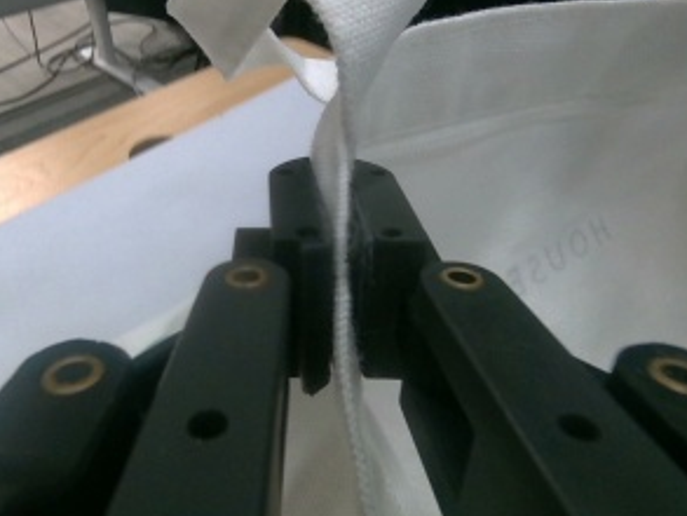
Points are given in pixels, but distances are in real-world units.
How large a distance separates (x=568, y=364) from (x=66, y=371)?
62 millimetres

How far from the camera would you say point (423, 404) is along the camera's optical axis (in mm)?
82

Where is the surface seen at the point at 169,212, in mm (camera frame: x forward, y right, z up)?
(323, -114, 30)

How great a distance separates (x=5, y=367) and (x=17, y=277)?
0.06 metres

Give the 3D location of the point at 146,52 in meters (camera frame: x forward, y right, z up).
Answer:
(1.833, -0.741, 0.773)

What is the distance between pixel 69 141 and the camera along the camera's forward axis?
39.6 centimetres

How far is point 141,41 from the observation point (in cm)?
190.4

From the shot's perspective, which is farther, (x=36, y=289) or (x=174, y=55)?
(x=174, y=55)

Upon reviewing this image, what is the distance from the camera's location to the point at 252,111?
1.389 feet

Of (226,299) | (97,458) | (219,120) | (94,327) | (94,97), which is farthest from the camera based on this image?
(94,97)

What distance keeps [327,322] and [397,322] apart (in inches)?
0.48

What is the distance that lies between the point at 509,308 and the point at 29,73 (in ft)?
6.72

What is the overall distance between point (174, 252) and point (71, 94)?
1.61 m

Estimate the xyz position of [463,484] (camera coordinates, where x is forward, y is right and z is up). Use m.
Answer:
(0.069, 0.015, -0.030)

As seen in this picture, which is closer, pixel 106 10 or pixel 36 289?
pixel 36 289

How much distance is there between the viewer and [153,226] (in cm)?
31.2

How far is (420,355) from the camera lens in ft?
0.27

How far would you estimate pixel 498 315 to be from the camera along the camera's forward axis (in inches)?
2.83

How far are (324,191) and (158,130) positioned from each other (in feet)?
1.20

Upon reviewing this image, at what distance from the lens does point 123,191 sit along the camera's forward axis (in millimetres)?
332

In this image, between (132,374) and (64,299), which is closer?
(132,374)

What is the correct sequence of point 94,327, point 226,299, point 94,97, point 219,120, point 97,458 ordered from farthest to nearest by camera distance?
point 94,97 → point 219,120 → point 94,327 → point 226,299 → point 97,458

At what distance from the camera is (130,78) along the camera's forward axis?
5.388 feet
